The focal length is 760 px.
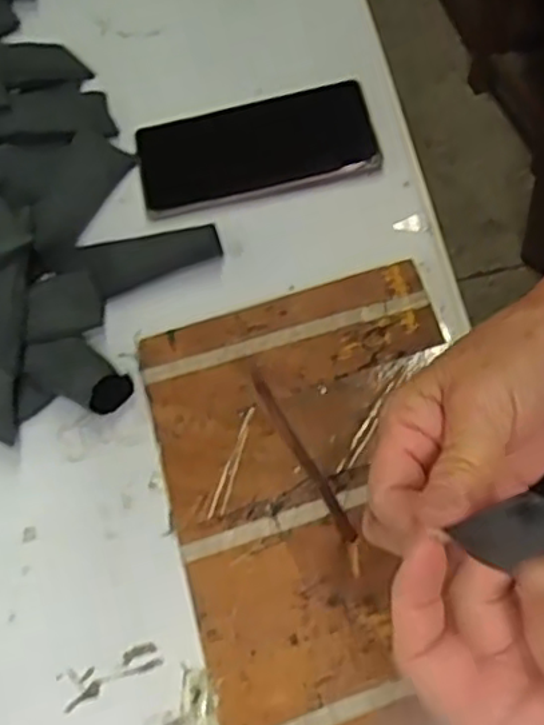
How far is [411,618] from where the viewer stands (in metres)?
0.235

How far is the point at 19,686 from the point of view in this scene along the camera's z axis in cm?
42.3

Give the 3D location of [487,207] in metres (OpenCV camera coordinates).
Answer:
(0.395, -0.284, 1.352)

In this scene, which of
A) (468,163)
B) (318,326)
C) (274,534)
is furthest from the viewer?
(468,163)

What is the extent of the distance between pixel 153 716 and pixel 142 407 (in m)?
0.169

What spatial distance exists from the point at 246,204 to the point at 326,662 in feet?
0.950

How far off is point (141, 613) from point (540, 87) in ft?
4.438

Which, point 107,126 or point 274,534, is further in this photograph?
point 107,126

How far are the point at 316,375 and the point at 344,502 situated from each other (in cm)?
7.8

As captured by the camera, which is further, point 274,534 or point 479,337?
point 274,534

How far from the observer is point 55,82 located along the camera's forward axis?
56.8cm

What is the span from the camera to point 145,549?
1.444ft

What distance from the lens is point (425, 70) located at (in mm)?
1511

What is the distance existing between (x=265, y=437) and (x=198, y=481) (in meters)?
0.044

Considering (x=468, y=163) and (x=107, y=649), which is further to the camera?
(x=468, y=163)

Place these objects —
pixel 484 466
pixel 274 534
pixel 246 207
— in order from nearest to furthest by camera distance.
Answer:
pixel 484 466 < pixel 274 534 < pixel 246 207

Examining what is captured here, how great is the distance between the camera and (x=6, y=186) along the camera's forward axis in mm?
485

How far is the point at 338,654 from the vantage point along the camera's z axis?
1.266ft

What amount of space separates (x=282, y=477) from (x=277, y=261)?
153 millimetres

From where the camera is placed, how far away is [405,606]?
23.5 centimetres

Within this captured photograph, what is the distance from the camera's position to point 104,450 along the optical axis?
0.467 meters

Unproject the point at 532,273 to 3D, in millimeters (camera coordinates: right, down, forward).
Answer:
(460, -158, 1292)

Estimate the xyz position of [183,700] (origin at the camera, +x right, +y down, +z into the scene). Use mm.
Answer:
(-43, 173, 401)
